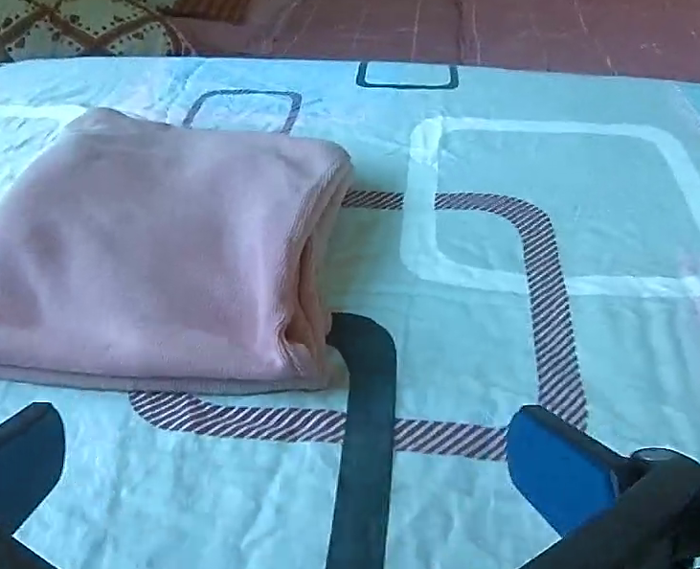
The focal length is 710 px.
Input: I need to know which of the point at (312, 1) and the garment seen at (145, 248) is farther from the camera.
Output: the point at (312, 1)
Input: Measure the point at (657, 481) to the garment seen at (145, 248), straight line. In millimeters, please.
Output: 388 millimeters
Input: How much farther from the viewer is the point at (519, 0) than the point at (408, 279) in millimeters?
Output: 1265 millimeters
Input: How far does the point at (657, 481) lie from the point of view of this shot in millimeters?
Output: 85 millimeters
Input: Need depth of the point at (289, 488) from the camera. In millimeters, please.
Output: 328 millimeters
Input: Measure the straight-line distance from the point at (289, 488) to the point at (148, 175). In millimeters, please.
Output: 266 millimeters
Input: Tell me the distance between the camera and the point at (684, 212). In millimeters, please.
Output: 518 millimeters
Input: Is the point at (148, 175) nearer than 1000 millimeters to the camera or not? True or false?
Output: true
